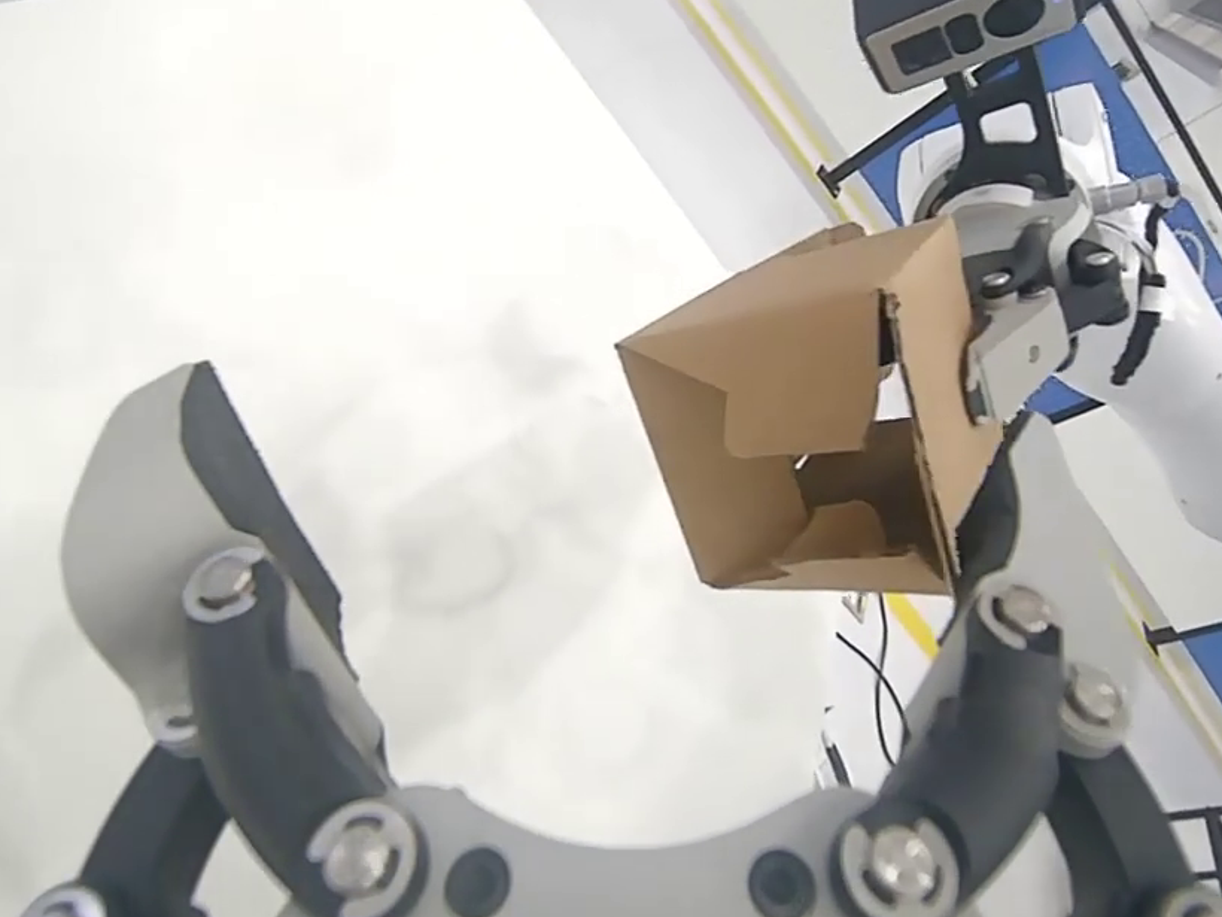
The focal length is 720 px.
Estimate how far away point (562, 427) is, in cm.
42.7
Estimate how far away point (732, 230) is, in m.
2.202
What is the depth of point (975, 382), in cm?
18.8
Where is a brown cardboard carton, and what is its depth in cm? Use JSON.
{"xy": [757, 388], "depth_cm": 17.4}
